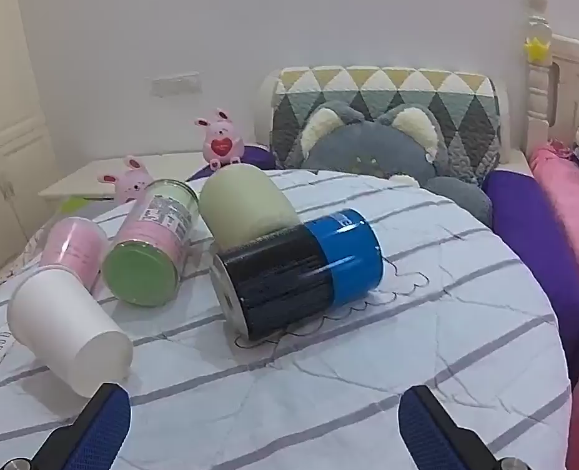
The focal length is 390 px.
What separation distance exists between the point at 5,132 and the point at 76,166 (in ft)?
1.53

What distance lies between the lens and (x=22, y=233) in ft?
5.57

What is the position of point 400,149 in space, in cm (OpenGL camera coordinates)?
(27.0, 21.2, -89.9)

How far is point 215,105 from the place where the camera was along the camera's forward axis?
142.2cm

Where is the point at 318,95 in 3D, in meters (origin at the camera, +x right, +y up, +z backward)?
(0.089, 0.407, -1.073)

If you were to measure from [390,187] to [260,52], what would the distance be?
39.48 inches

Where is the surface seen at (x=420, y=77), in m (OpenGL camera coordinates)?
(0.377, 0.463, -1.006)

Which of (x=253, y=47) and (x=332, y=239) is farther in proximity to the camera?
(x=253, y=47)

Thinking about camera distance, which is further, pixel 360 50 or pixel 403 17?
pixel 360 50

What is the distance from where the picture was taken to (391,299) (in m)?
0.28

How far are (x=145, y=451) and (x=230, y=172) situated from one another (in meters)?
0.25

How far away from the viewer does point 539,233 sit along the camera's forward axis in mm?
611

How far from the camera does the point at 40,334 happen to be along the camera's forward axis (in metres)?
0.21

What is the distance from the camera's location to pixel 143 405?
0.702 ft

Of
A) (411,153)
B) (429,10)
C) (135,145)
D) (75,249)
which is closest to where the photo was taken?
(75,249)

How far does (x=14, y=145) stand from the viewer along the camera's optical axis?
1.60 meters

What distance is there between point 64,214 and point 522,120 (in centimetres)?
158.7

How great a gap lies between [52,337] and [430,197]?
0.41 metres

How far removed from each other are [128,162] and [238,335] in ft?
1.90

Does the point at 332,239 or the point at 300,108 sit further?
the point at 300,108

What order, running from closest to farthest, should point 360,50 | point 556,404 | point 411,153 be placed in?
point 556,404 < point 411,153 < point 360,50

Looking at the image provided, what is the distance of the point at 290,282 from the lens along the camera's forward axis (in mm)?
241

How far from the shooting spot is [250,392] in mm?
219
